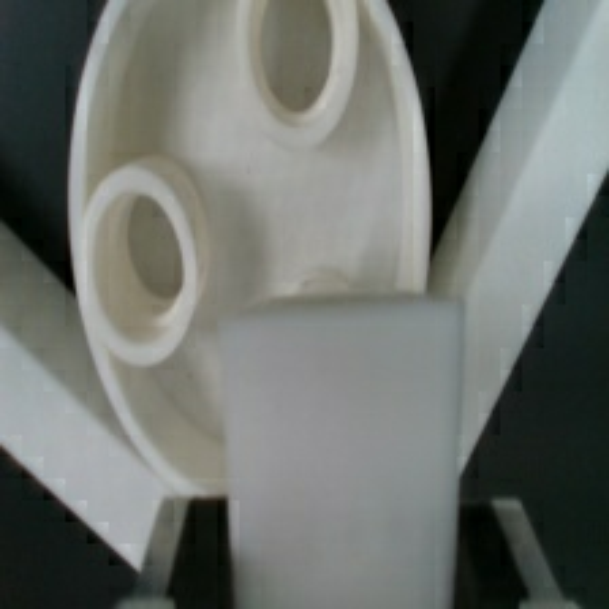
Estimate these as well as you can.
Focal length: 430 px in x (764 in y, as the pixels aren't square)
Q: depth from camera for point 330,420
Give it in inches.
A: Roughly 2.6 in.
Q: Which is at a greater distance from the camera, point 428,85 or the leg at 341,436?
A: Point 428,85.
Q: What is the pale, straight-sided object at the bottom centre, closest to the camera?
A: It is a plain white block or bar, seen end-on and blurry.
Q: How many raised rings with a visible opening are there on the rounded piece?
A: There are two raised rings with a visible opening.
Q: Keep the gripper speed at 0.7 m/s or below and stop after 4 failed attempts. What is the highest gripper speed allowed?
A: 0.7 m/s
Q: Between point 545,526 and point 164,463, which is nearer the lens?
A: Point 164,463.
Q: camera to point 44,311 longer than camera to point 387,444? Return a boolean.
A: True
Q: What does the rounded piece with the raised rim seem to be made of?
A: It seems to be made of white plastic.
